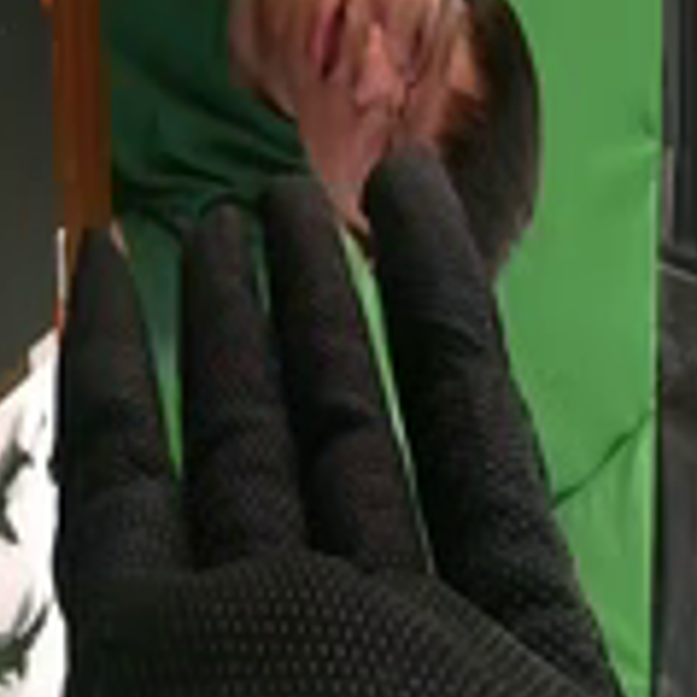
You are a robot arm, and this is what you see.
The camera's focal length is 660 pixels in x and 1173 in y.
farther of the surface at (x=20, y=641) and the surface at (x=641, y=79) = The surface at (x=641, y=79).
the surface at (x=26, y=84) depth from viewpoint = 34 cm.
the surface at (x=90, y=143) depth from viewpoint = 47 cm.
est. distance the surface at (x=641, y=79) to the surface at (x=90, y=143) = 151 cm.
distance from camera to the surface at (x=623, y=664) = 192 cm.
